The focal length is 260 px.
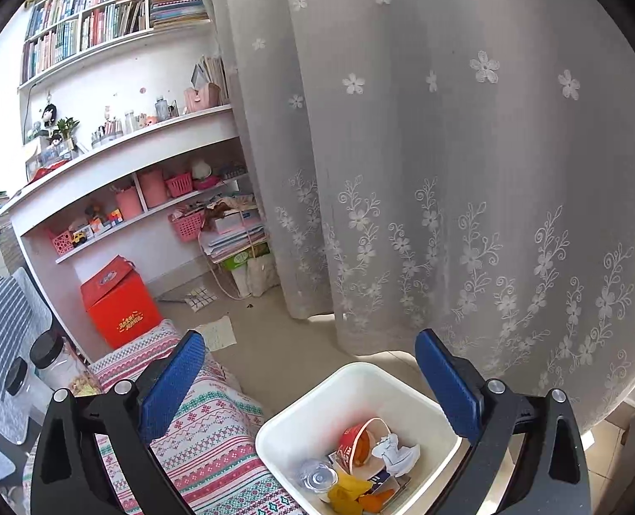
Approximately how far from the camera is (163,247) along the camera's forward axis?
1131 mm

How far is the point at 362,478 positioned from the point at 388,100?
26.06 inches

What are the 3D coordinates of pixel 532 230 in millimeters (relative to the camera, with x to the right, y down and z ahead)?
(274, -35, 244)

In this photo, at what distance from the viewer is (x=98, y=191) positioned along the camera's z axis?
79.7cm

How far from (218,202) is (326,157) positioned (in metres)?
0.62

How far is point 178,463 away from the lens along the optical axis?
246mm

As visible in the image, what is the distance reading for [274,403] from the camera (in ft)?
2.01

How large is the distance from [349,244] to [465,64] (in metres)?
0.38

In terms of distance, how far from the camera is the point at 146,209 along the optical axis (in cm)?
88.0

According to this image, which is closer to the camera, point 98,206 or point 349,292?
point 349,292

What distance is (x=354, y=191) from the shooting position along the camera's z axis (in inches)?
17.99

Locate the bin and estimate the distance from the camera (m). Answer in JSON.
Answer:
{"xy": [311, 411], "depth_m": 0.355}

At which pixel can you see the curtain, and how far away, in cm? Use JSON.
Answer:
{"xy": [458, 176], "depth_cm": 29.8}

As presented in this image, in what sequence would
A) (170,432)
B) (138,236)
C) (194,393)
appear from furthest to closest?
1. (138,236)
2. (194,393)
3. (170,432)

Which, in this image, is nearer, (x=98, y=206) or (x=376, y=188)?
(x=376, y=188)

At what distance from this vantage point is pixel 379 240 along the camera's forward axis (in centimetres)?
49.9

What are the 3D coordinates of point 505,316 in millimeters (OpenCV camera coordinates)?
(282, 88, 306)

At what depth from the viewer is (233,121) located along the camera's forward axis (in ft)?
2.54

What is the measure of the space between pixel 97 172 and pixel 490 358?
1079 mm
